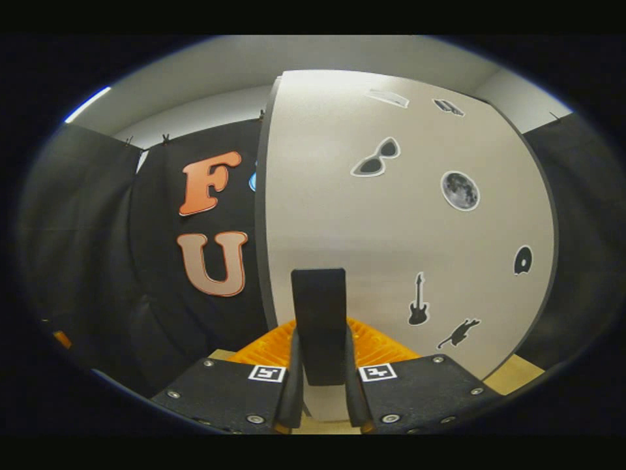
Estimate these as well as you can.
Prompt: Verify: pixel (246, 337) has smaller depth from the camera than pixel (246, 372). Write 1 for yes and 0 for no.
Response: 0

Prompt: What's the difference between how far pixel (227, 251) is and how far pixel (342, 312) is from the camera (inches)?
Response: 22.3 inches.

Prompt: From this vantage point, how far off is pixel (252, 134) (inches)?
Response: The depth is 28.6 inches.

